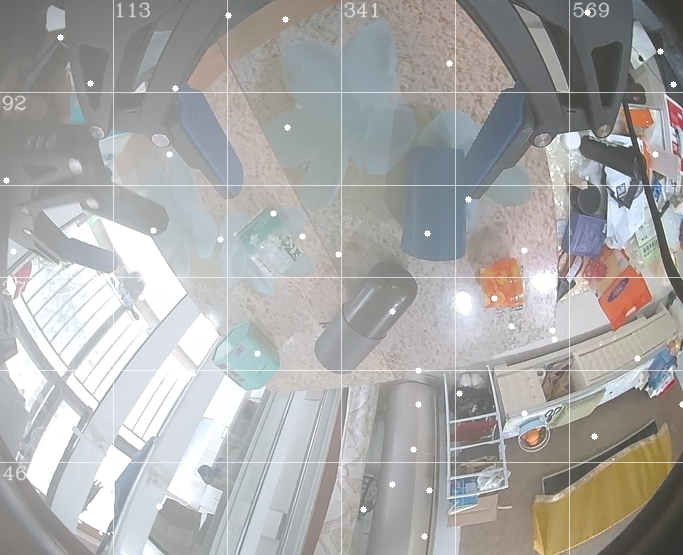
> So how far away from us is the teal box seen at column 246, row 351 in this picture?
41.2 centimeters.
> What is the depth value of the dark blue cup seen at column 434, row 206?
24.6 centimeters.
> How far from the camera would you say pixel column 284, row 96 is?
26.1 centimeters.
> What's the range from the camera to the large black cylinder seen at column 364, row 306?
32.5 centimeters.
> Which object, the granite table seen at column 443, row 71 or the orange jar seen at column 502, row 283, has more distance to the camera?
The orange jar.
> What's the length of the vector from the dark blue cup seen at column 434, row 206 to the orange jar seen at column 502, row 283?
13.4 centimeters.
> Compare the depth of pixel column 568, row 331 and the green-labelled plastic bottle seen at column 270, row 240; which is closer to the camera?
The green-labelled plastic bottle seen at column 270, row 240.
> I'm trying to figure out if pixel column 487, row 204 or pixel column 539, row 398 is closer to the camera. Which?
Pixel column 487, row 204.
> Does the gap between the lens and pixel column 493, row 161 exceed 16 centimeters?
No.
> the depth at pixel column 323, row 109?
26.5 centimeters.
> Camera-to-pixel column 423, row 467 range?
111.3 centimeters.
